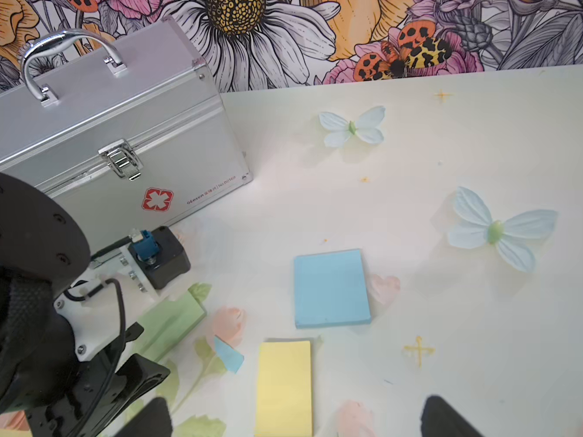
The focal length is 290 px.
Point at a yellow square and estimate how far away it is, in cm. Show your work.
Location: (284, 377)
Opposite edges: (257, 389), (311, 389)
Span in the image = 311 − 257 = 54 px
Real span ≈ 5.3 cm
Depth = focal length × real span ÷ span in the image = 290 × 5.3 ÷ 54 = 28.5 cm
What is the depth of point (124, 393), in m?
0.22
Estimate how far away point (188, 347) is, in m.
0.32
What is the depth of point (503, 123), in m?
0.41
